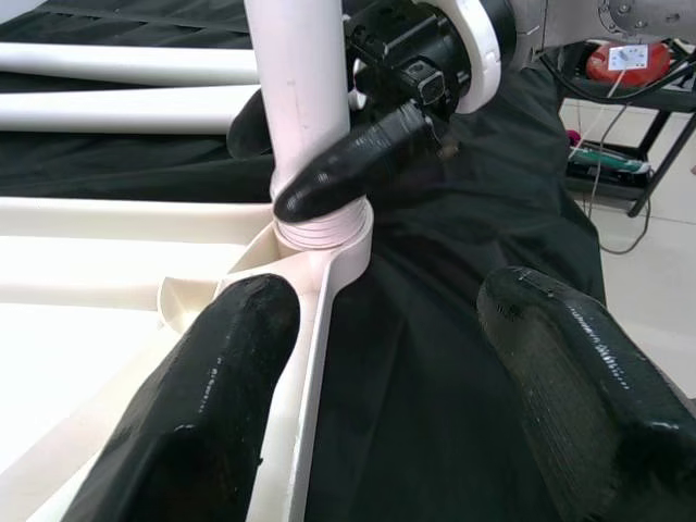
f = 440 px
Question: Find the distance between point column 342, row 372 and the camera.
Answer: 21.4 centimeters

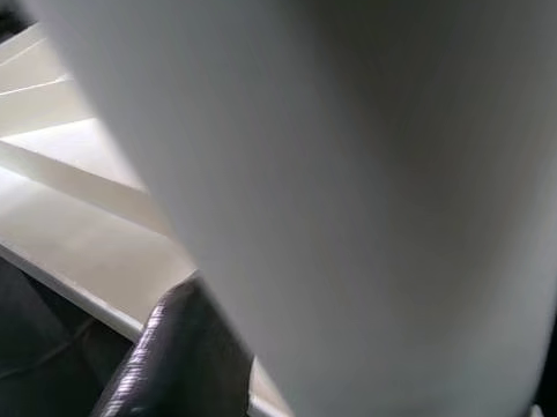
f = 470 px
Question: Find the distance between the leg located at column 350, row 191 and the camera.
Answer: 5.2 centimeters

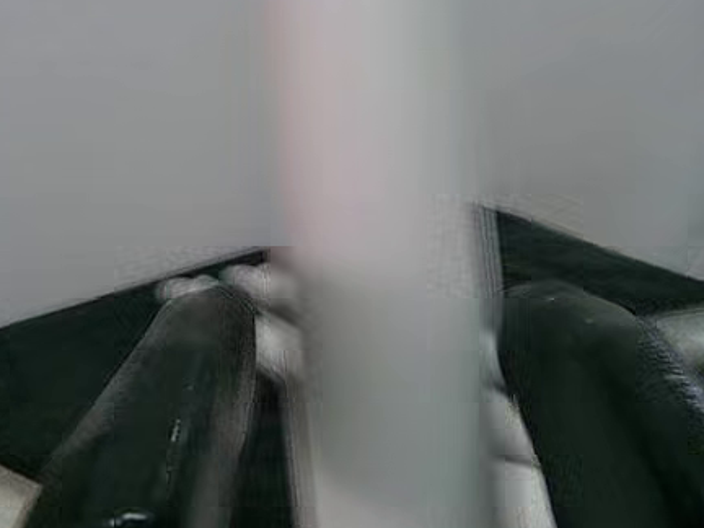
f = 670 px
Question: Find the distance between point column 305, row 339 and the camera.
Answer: 9.6 centimeters

